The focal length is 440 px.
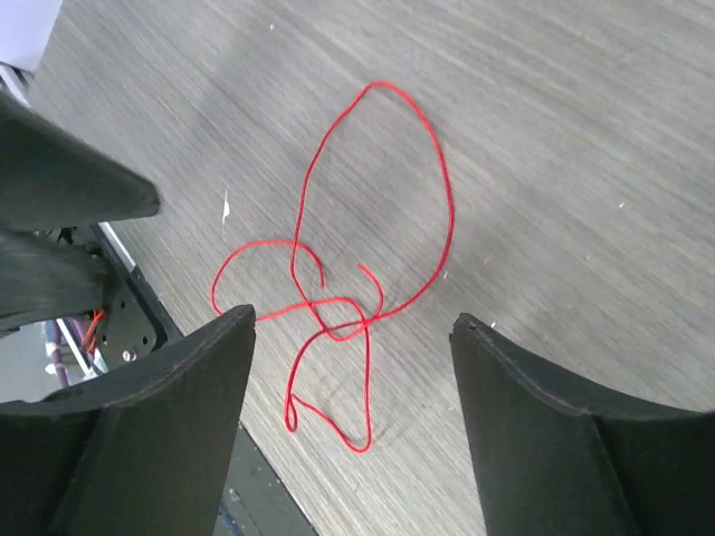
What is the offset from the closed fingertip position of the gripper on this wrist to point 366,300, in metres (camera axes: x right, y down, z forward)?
(0.007, 0.001, 0.102)

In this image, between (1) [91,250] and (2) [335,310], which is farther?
(1) [91,250]

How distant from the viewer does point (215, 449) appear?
11.2cm

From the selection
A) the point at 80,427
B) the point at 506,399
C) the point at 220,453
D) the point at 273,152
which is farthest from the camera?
the point at 273,152

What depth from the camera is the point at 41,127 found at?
0.18 metres

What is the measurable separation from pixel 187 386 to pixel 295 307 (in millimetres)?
183

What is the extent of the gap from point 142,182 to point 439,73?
0.16 meters

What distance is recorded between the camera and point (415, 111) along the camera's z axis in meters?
0.24

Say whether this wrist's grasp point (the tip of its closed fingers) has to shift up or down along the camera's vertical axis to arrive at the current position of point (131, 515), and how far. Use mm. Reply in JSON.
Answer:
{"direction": "down", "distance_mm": 25}

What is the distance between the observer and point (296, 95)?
278 mm

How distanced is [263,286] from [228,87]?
0.473 feet

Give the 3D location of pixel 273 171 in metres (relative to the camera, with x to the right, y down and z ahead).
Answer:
(-0.056, -0.063, 0.287)

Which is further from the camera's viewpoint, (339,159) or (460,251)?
(339,159)

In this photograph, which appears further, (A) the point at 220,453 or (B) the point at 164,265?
(B) the point at 164,265

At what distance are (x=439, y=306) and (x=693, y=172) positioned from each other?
0.402ft

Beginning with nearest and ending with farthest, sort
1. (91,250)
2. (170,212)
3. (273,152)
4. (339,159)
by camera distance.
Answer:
(339,159) → (273,152) → (170,212) → (91,250)

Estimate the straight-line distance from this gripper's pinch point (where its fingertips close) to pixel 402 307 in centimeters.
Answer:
9.0

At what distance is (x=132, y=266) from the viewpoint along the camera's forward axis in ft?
1.20

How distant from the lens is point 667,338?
0.18 meters

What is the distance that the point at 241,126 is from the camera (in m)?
0.30

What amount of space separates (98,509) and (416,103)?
0.22 meters

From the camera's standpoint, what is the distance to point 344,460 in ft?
0.85

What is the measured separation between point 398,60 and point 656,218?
0.498 ft

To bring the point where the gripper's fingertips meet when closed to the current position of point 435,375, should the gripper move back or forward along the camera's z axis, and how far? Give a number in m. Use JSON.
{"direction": "forward", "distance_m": 0.080}

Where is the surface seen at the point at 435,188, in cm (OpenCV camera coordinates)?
(4.0, -4.2, 23.0)

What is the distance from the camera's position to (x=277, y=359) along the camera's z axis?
284 millimetres

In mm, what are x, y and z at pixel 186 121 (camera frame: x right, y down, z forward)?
(-132, -112, 332)
